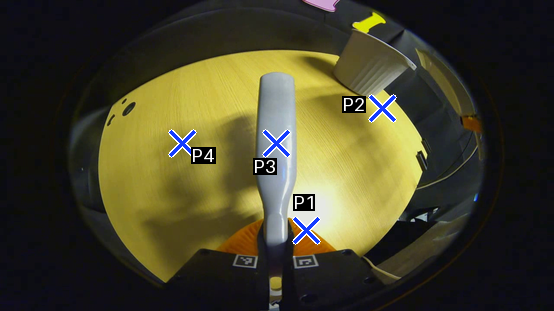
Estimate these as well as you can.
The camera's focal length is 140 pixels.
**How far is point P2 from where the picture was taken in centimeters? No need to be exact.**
32 cm.

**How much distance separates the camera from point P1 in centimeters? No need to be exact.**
10 cm.

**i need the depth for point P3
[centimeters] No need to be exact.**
10 cm.

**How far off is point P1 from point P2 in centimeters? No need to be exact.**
46 cm.

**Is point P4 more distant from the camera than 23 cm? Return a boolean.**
False

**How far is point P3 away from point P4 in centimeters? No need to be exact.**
16 cm.

